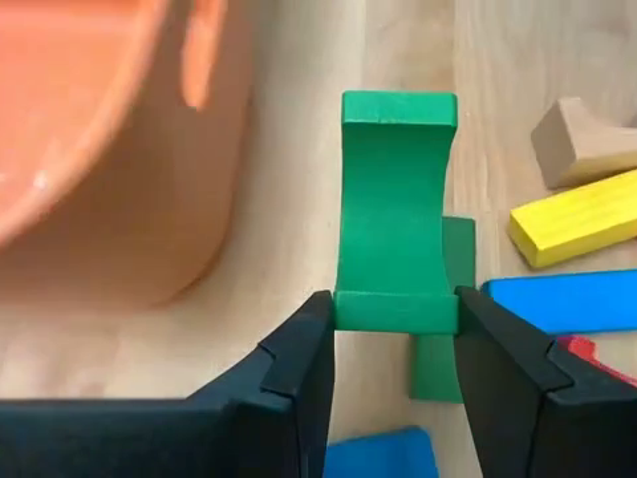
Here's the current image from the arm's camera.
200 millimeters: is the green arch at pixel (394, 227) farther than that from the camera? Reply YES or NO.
NO
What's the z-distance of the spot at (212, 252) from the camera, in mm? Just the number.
185
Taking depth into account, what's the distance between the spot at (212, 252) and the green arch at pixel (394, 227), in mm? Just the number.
98
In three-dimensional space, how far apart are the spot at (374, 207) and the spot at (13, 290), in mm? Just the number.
87
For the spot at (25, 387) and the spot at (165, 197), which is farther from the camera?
spot at (25, 387)
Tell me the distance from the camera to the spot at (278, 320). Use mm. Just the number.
185
